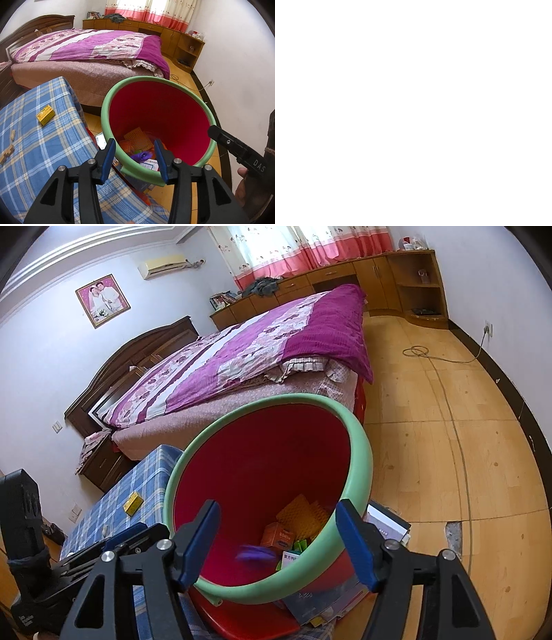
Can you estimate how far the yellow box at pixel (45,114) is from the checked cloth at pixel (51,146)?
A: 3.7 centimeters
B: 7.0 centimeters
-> B
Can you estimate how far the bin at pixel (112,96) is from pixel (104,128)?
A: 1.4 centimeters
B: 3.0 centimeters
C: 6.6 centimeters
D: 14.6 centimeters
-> C
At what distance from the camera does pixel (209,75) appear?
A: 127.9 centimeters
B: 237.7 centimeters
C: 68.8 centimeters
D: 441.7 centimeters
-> A
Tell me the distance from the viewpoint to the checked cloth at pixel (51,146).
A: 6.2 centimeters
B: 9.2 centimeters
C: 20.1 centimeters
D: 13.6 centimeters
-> D
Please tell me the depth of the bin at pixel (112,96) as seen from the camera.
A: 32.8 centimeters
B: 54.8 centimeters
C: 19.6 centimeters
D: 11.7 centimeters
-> C
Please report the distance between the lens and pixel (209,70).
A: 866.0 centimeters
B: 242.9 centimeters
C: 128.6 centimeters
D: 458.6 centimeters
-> C
